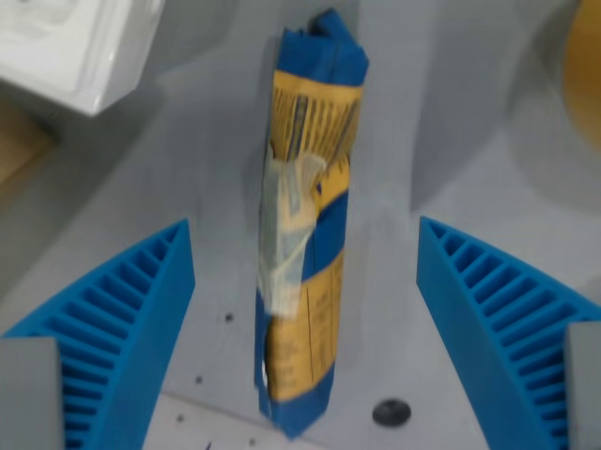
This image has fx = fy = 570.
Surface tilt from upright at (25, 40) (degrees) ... 48
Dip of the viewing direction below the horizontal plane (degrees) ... 65
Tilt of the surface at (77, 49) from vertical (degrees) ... 85
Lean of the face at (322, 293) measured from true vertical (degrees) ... 41
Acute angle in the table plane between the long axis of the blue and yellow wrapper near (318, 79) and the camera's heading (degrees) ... 4
